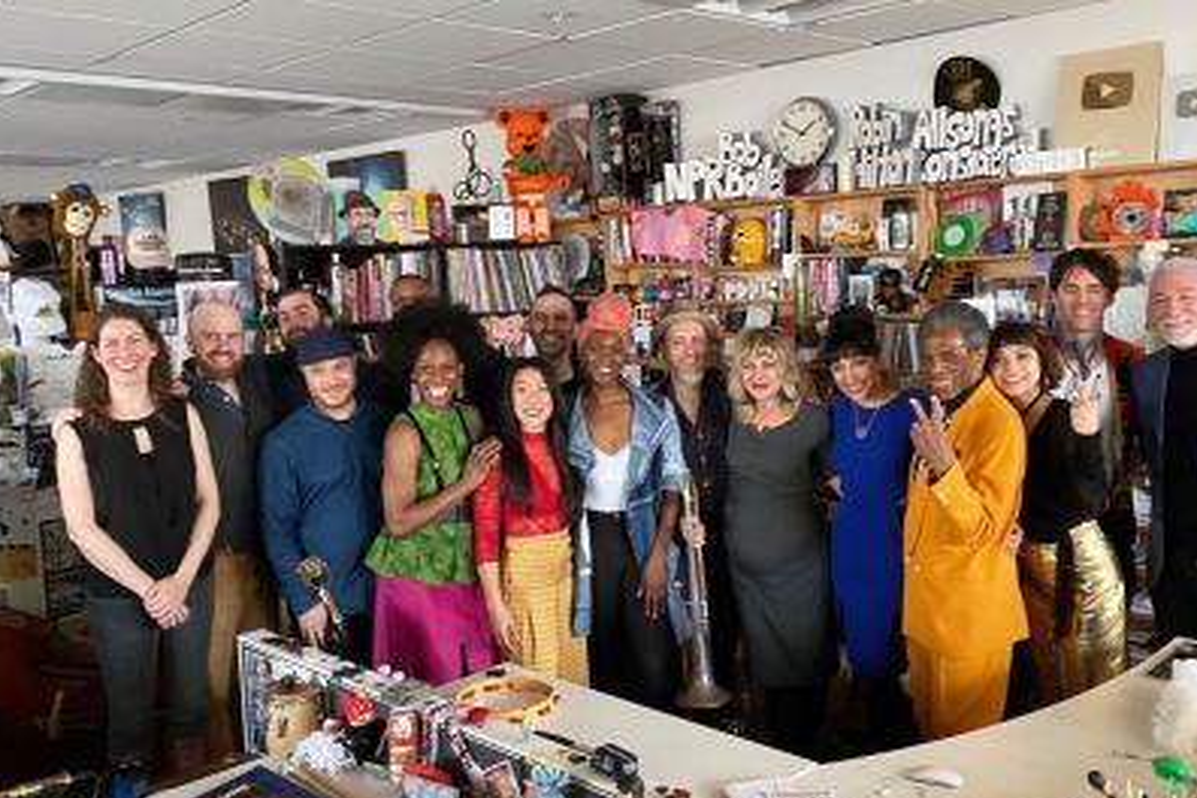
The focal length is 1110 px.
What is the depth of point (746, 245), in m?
5.61
